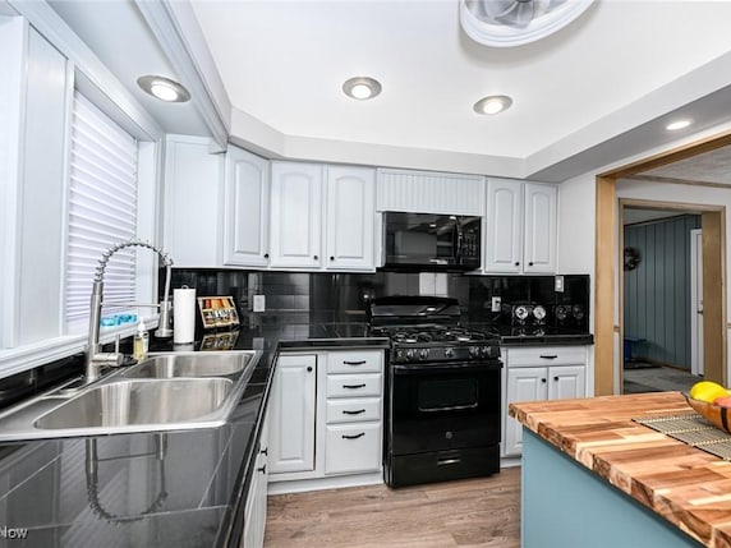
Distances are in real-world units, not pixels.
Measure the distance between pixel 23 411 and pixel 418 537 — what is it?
1790 mm

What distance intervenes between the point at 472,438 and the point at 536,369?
0.71m

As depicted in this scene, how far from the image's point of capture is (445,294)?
10.2 feet

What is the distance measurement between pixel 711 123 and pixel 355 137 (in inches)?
82.9

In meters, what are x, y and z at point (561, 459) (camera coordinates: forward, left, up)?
(1.07, -0.59, -0.55)

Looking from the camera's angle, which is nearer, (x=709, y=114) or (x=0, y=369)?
(x=0, y=369)

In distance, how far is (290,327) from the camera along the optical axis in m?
2.66

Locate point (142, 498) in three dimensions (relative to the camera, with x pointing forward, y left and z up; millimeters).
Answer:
(604, 378, -381)

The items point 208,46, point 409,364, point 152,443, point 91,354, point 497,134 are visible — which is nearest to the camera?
point 152,443

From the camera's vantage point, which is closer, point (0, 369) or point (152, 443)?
point (152, 443)

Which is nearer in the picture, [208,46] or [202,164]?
[208,46]

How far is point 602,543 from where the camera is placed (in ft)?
3.00

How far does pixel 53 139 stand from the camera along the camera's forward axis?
48.9 inches

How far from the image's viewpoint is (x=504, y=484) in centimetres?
234

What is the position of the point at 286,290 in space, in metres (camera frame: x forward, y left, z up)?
(2.83, 0.62, -0.13)

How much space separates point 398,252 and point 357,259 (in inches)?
12.5

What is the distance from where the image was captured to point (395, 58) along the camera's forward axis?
5.78 feet

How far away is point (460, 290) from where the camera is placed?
10.4 ft

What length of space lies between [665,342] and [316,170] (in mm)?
6296

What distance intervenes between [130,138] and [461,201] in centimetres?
229

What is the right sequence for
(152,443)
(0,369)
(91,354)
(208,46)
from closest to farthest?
(152,443), (0,369), (91,354), (208,46)

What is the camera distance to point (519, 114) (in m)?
2.32

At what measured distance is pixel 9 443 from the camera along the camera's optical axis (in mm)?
803
